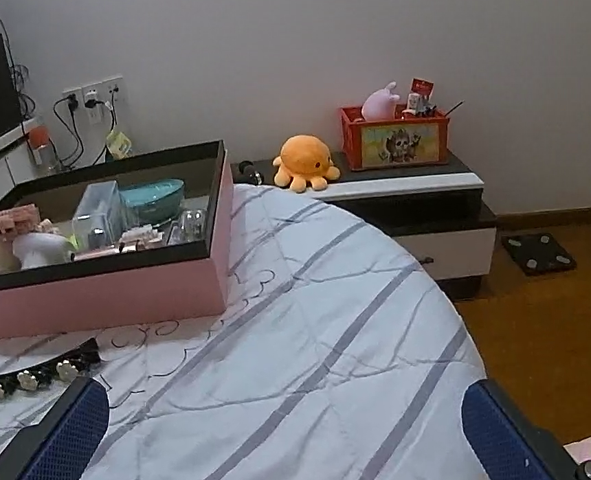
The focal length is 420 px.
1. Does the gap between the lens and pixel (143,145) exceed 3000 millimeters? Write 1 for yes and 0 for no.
0
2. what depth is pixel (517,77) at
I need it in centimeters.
It's roughly 137.7 centimeters from the lens.
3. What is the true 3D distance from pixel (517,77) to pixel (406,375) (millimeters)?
About 1562 millimeters apart.
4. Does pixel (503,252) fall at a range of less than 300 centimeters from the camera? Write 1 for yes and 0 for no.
1
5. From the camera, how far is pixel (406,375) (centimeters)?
Looks like 22.3 centimeters.
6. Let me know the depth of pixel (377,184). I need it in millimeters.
Close to 1206 millimeters.
